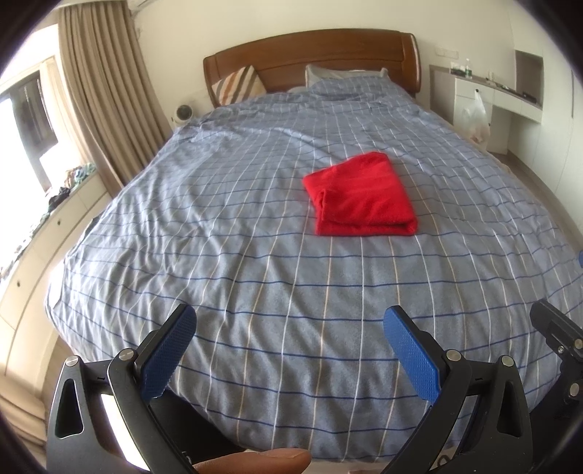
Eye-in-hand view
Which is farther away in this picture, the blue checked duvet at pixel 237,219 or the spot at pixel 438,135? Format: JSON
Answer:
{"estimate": "spot at pixel 438,135"}
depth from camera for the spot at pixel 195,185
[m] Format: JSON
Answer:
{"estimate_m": 0.598}
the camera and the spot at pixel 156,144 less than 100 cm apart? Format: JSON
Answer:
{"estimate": false}
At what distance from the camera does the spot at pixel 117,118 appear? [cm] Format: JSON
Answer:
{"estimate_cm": 133.7}
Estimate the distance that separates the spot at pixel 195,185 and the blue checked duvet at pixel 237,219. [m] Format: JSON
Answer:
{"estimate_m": 0.248}
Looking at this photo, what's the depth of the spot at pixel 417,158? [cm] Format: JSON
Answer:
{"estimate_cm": 52.1}
